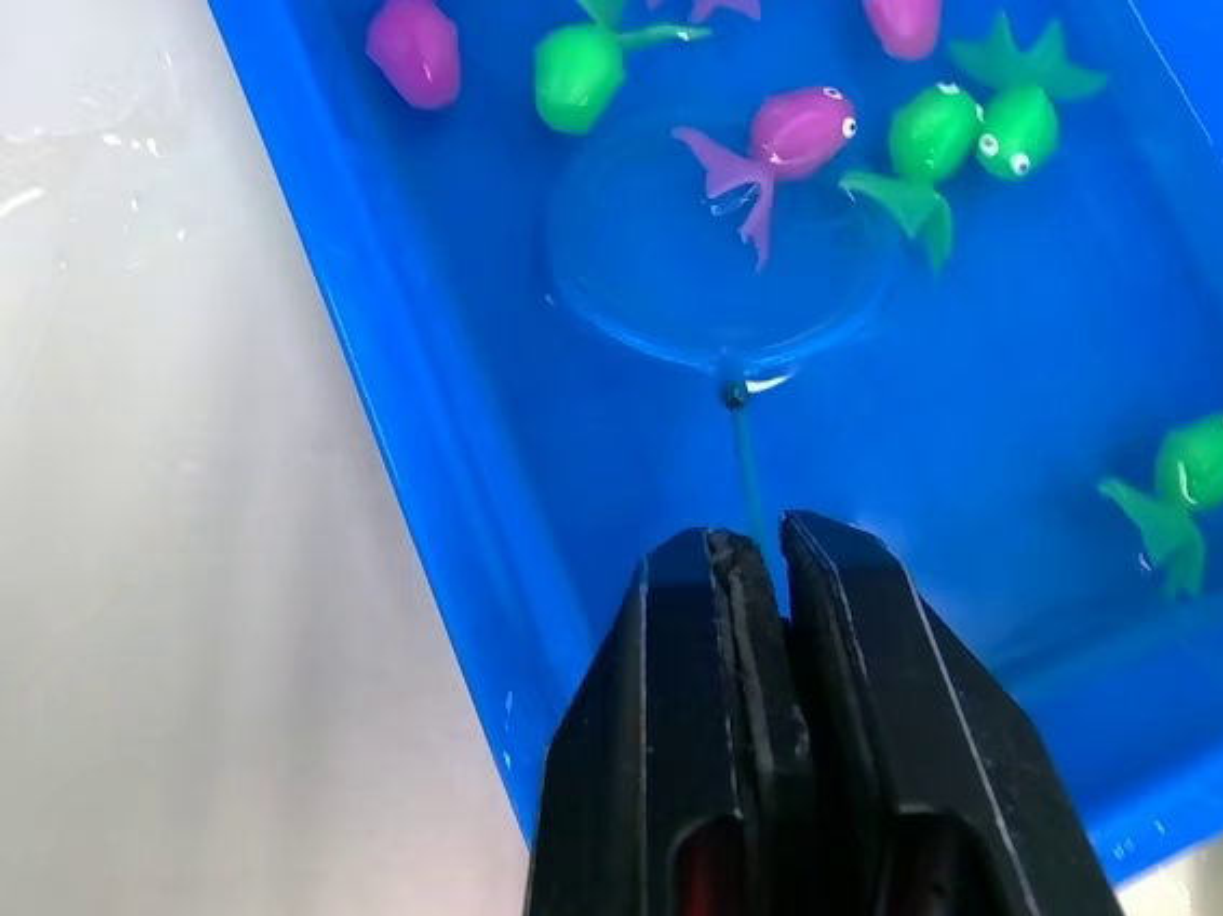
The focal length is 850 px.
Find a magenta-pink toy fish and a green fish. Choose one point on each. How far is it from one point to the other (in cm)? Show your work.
Magenta-pink toy fish: at (800, 130), depth ≈ 17.2 cm
Green fish: at (1213, 454), depth ≈ 17.2 cm
Gap across the image ≈ 10.8 cm
Depth gap = 17.2 - 17.2 = 0.0 cm
Distance = √(gap across the image² + depth gap²) = √(10.8² + 0.0²) = 10.8 cm
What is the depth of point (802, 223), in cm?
17.7
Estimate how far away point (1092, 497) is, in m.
0.176
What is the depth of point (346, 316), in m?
0.110
